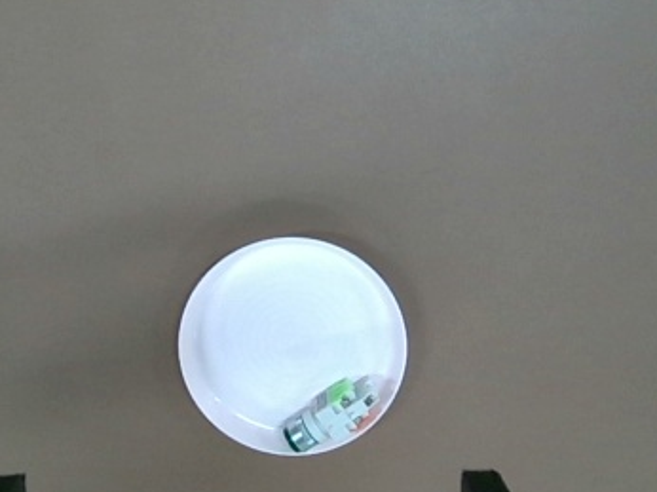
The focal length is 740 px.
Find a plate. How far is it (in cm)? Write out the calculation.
Location: (291, 316)
Edge pixels: (179, 346), (405, 346)
Apparent size = 405 - 179 = 226 px
Real size ~ 18.4 cm
Distance = focal length * real size / apparent size = 740 * 18.4 / 226 = 60.2 cm
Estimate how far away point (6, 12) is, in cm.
57.5
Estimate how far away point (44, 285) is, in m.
0.612
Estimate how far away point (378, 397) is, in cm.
59.8
